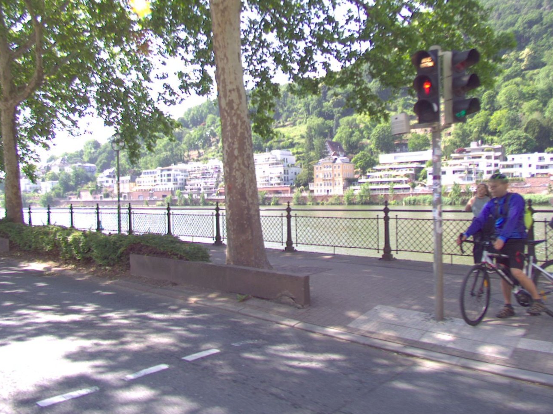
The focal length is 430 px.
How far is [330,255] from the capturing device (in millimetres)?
10818

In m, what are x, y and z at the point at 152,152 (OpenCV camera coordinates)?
(-5.78, -2.49, 19.71)

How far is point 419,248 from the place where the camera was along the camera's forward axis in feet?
30.0

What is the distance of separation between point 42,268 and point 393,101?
10.3m

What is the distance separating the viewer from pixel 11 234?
526 inches

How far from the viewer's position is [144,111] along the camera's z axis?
790 inches

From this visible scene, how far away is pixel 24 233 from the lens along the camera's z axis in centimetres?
1303

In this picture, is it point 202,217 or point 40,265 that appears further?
point 202,217

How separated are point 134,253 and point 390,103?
6.94 metres

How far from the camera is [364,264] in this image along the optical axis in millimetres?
9300

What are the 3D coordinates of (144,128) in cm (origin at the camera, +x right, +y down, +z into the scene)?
(-540, -314, 1725)

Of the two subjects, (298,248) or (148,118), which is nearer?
(298,248)

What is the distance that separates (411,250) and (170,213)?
338 inches

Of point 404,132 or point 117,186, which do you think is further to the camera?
point 117,186

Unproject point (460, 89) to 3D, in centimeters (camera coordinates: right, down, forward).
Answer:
(214, -133, 499)

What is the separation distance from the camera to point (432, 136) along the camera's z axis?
16.9 feet

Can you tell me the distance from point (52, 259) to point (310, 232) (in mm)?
6972

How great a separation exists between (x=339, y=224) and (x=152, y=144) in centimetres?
1221

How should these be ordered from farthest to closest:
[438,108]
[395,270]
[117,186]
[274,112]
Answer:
[117,186] > [274,112] > [395,270] > [438,108]

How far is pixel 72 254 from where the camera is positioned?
10.5 m

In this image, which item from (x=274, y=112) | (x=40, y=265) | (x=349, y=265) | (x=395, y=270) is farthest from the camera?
(x=274, y=112)

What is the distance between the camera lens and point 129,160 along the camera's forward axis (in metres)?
18.5

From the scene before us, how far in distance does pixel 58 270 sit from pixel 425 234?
8.76 metres
